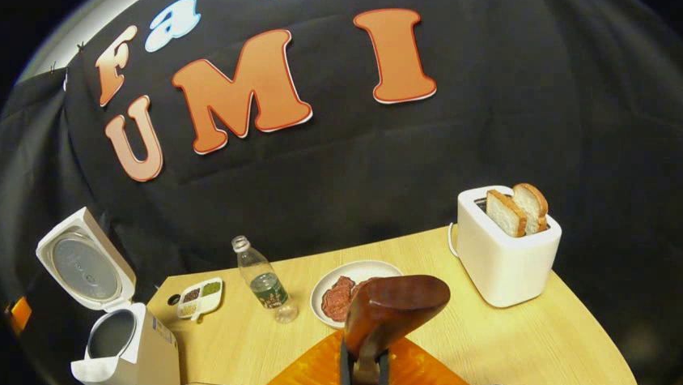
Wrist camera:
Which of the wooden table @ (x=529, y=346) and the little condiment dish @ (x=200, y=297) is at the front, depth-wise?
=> I'd say the wooden table.
